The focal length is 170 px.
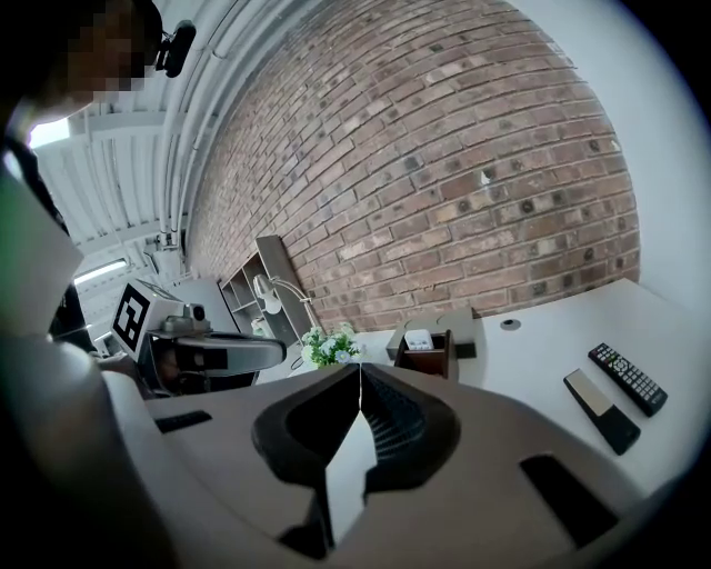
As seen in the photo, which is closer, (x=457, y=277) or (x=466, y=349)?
(x=466, y=349)

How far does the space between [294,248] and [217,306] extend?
4.508ft

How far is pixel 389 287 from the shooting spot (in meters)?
0.61

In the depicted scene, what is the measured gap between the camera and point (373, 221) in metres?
0.55

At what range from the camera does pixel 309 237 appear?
713mm

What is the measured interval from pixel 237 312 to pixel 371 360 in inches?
51.90

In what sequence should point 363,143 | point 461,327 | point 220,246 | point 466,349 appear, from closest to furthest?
point 466,349
point 461,327
point 363,143
point 220,246

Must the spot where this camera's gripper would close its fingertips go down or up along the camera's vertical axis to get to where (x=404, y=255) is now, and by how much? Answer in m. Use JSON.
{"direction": "up", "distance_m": 0.147}

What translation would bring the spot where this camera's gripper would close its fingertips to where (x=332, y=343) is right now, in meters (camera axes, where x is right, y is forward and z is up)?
(-0.060, 0.295, -0.098)

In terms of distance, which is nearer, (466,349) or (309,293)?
(466,349)

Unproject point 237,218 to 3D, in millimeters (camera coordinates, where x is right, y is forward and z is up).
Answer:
(-864, 987, 459)

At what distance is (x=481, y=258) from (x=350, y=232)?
1.464ft

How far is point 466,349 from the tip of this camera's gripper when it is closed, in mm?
370

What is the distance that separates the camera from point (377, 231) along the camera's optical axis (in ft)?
1.83

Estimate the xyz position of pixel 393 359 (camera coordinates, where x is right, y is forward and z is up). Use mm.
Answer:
(101, 469, -226)

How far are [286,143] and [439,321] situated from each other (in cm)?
96.8

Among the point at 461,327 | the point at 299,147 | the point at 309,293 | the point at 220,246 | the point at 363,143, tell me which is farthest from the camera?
the point at 220,246

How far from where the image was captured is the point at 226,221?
1097 millimetres

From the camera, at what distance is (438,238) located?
0.47 meters

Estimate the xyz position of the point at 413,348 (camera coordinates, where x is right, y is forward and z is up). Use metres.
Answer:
(0.109, 0.319, -0.132)

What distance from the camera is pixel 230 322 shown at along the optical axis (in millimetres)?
1489

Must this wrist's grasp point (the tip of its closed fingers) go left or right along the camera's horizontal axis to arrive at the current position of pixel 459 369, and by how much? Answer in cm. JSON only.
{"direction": "right", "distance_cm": 24.0}

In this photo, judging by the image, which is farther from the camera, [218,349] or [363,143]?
[363,143]

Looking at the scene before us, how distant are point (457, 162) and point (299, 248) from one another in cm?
70.6

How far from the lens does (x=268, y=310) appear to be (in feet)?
1.62

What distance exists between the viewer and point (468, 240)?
43.0 cm

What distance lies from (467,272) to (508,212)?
21.0 centimetres
